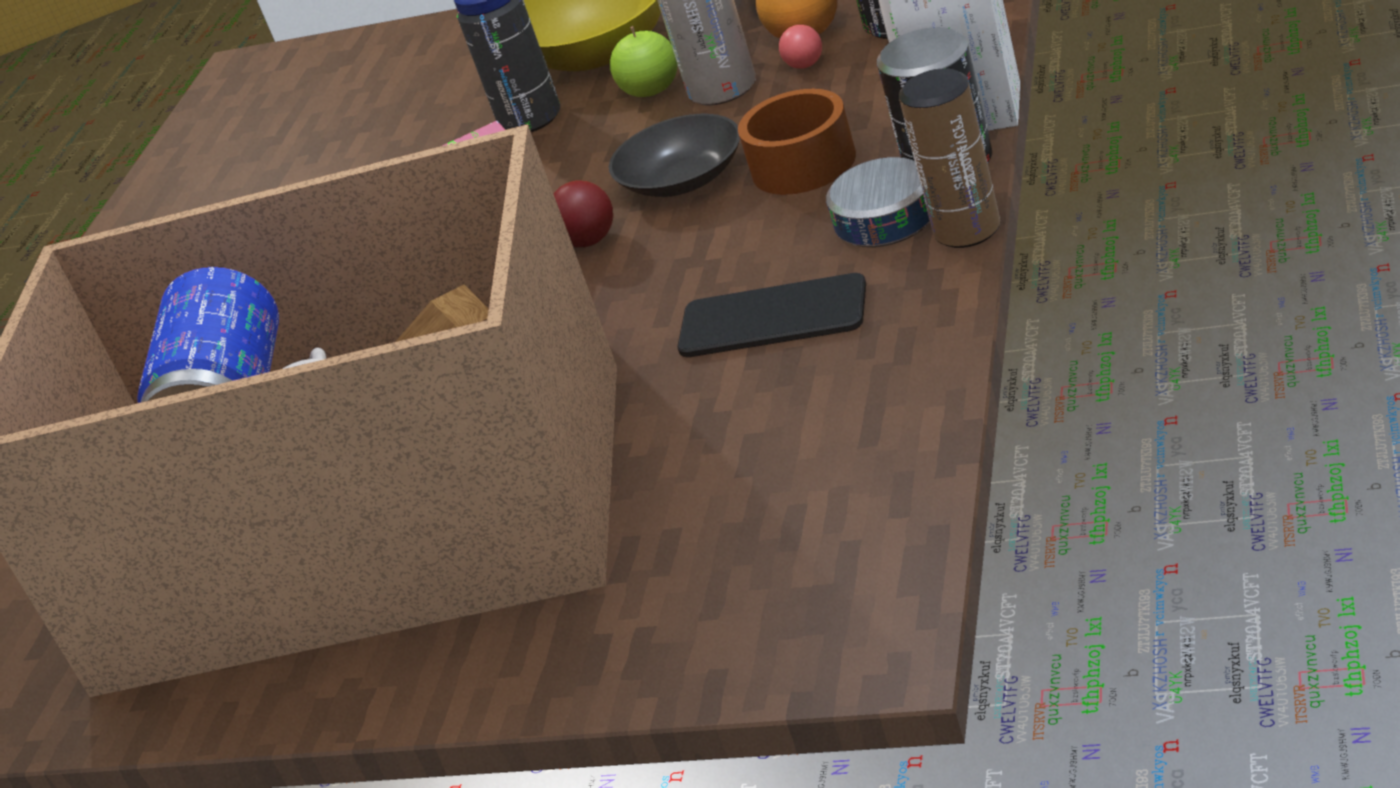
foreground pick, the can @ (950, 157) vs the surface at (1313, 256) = can @ (950, 157)
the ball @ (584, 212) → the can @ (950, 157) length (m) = 0.34
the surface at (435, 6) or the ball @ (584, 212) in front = ball @ (584, 212)
